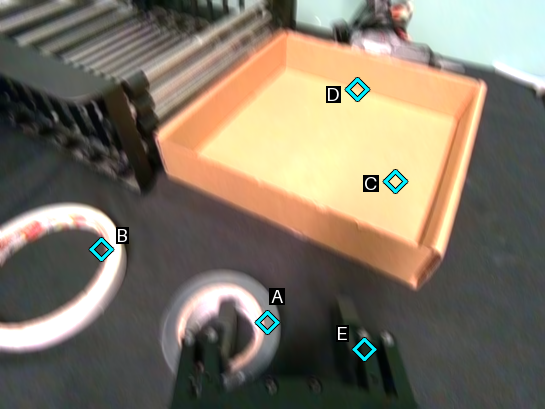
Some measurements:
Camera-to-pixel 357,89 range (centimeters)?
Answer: 34.8 cm
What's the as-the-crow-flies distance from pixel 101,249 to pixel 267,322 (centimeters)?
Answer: 12.4 cm
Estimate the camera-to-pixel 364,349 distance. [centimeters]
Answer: 15.2 cm
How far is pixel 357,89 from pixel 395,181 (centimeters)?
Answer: 13.4 cm
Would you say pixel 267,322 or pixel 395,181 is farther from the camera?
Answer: Pixel 395,181
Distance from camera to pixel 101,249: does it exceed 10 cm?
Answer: Yes
